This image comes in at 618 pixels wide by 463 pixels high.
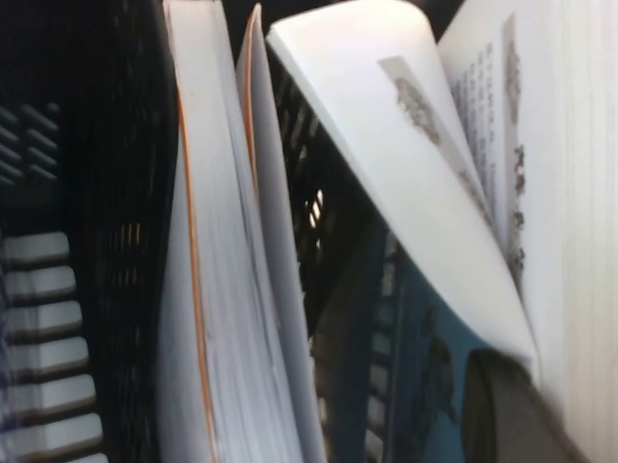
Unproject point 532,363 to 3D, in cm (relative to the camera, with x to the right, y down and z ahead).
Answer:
(3.7, 2.2, 10.1)

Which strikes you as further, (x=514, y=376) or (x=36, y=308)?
(x=36, y=308)

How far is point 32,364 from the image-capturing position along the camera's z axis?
34.2 cm

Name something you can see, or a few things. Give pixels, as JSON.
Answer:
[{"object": "book", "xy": [411, 139]}]

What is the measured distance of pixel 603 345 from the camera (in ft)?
0.310

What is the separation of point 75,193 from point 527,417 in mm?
303

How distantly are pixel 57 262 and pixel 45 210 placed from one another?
3.2cm

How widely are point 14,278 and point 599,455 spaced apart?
337mm

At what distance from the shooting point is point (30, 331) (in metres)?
0.348

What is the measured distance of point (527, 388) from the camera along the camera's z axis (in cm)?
9.3

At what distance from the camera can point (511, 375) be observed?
97 millimetres

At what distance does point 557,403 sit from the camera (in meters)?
0.097

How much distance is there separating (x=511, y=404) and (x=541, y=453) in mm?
13

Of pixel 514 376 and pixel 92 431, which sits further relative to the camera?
pixel 92 431

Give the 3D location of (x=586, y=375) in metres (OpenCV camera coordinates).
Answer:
(0.043, 0.023, 0.096)

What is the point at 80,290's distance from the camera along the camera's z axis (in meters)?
0.361

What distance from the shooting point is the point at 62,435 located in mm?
335
